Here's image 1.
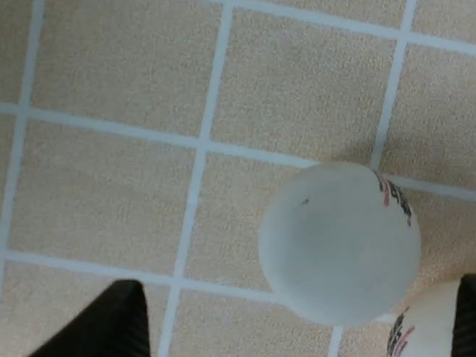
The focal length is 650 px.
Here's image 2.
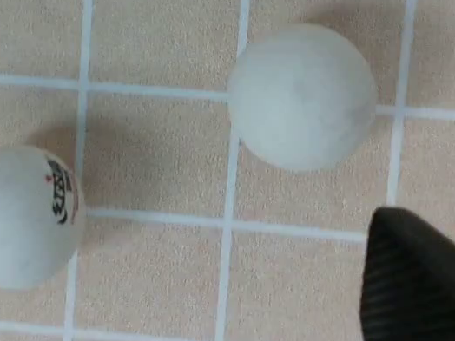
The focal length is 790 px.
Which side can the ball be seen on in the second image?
Right.
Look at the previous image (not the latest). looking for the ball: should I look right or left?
Right.
